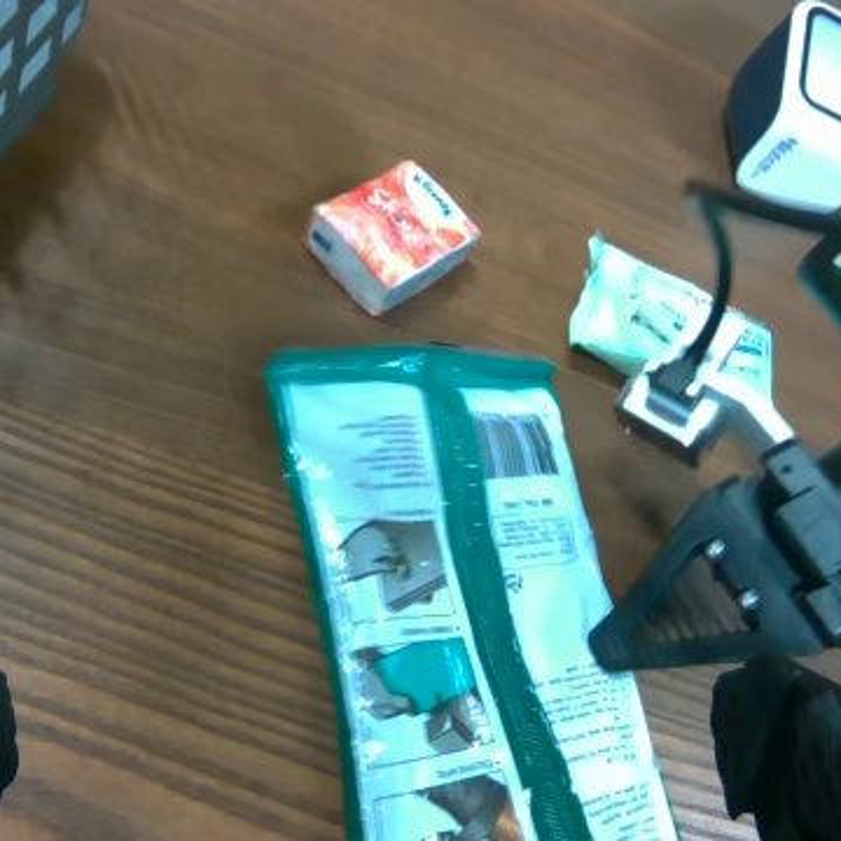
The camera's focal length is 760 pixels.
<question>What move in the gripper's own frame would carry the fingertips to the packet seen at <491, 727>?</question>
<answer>Right by 4.4 centimeters; down by 15.2 centimeters; forward by 13.1 centimeters.</answer>
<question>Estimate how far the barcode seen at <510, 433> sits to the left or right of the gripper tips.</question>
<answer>Right by 6.0 centimeters.</answer>
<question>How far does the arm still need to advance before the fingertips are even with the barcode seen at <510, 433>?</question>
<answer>23.0 centimeters.</answer>
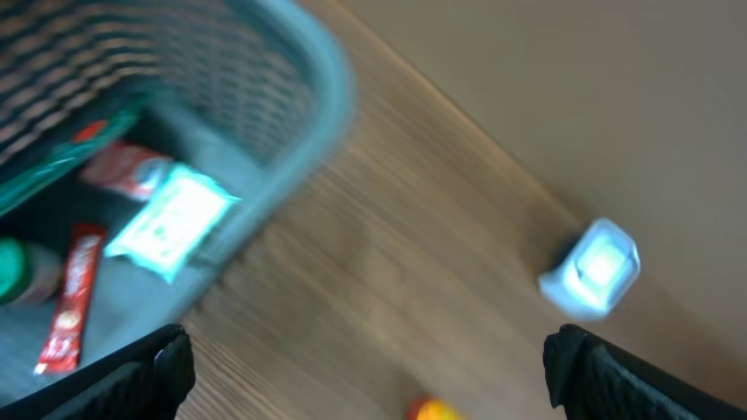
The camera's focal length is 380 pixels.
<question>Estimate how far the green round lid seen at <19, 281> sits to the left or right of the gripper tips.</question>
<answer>Left by 31.1 centimeters.</answer>
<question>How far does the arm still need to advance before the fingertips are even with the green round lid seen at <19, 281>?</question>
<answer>19.6 centimeters.</answer>
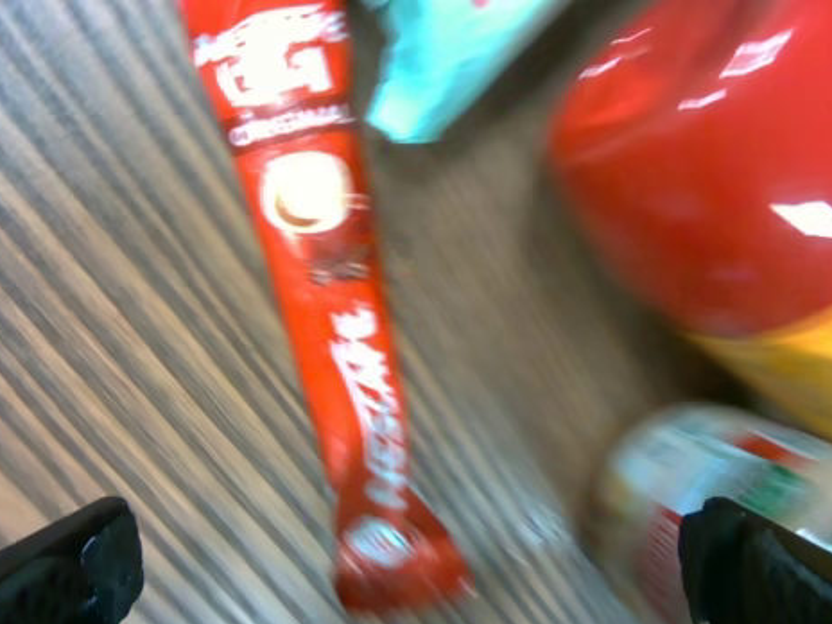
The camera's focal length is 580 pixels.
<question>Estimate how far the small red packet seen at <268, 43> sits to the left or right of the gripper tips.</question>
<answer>Left by 2.9 centimeters.</answer>
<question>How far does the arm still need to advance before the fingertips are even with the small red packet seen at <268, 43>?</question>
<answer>5.5 centimeters.</answer>
